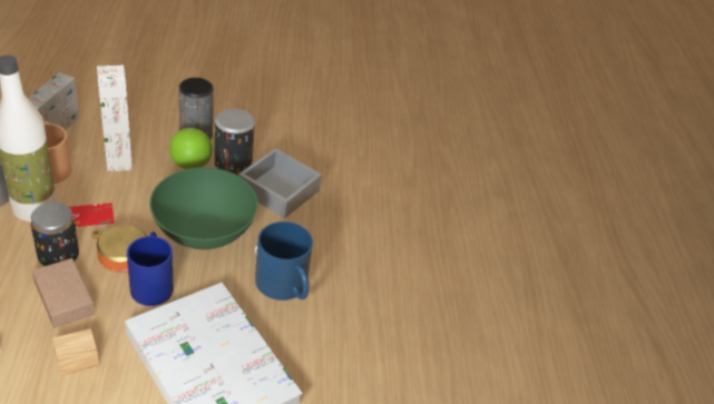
Prompt: Is the distance from the camera to the block at (76, 352) greater than the distance to the spot at (43, 96)? (yes/no)
Response: no

Prompt: Of the spot at (203, 67) and the can at (116, 246), which has the smaller depth? Tell me briefly.
Response: Pretty sure it's the can at (116, 246).

Prompt: Tell me how far into the scene the spot at (566, 395) sits, measured from the camera. Tell me briefly.
Response: Close to 124 cm.

Prompt: Does the spot at (379, 239) lie farther from the camera than the spot at (223, 354)? (yes/no)
Response: yes

